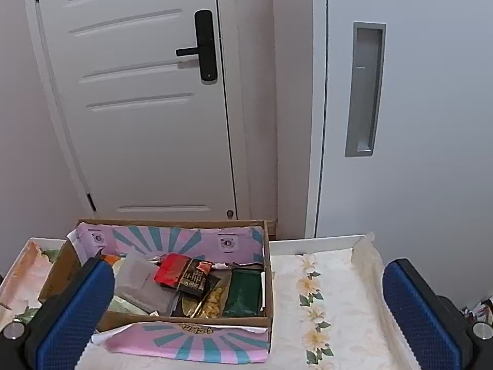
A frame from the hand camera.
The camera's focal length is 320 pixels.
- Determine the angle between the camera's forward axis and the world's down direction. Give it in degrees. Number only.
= 55
